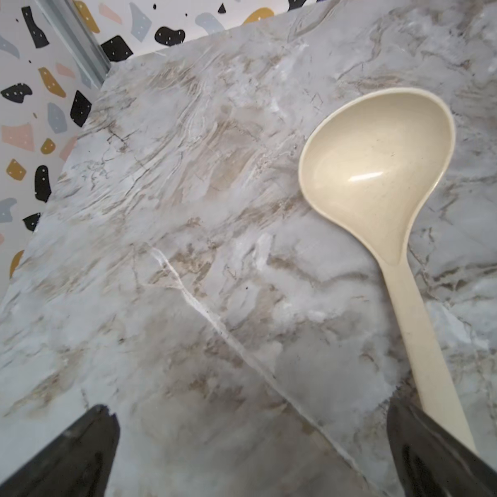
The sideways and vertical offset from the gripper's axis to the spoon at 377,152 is 9 centimetres to the right and 6 centimetres up.
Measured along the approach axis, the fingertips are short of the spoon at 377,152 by 15 centimetres.
